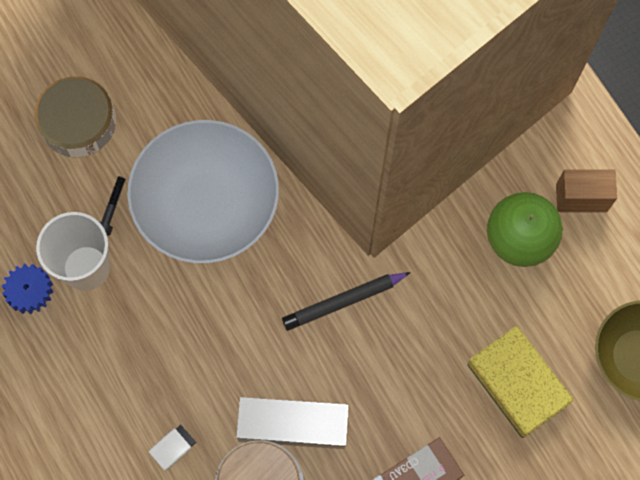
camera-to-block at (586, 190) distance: 134 cm
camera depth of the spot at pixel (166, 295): 136 cm
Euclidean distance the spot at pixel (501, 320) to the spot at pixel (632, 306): 14 cm
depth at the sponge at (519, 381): 130 cm
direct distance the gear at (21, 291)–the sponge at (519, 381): 53 cm
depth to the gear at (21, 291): 134 cm
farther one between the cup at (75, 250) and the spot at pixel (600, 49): the spot at pixel (600, 49)
